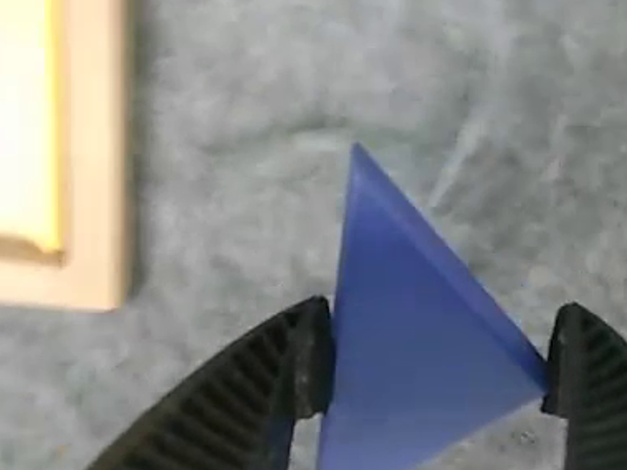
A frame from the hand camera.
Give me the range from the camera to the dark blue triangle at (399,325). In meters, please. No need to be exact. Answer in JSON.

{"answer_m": 0.12}

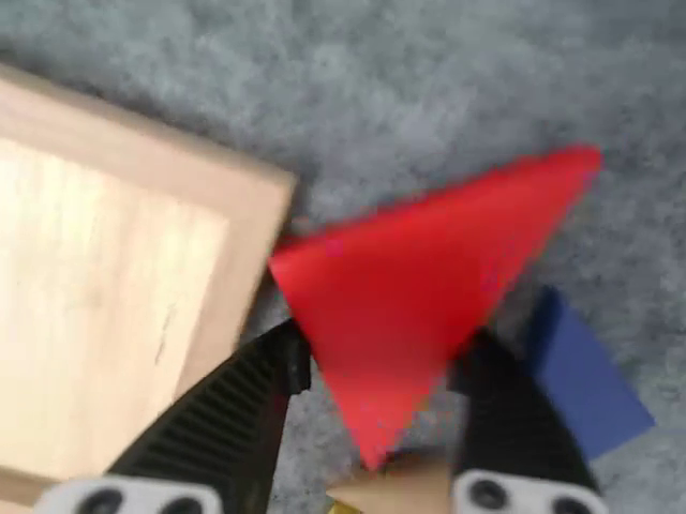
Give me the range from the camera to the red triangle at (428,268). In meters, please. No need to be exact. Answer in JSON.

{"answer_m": 0.10}

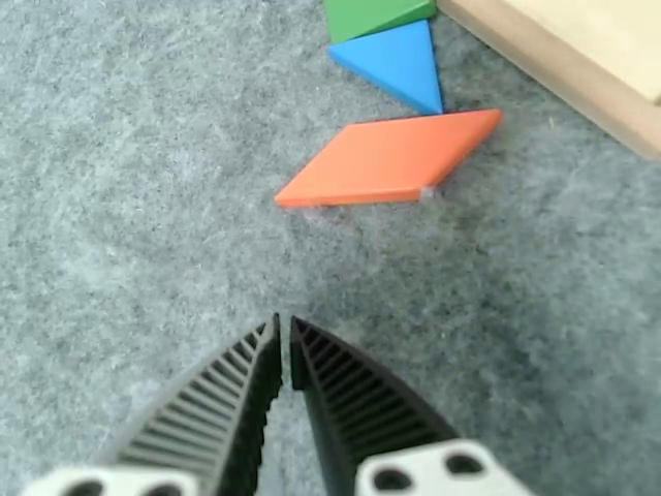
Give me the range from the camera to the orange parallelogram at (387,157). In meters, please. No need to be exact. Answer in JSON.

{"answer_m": 0.13}

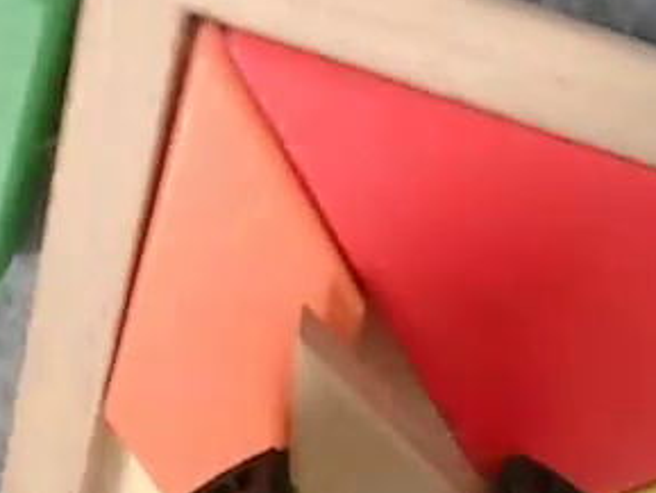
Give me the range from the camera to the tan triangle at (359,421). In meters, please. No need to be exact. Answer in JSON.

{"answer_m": 0.11}

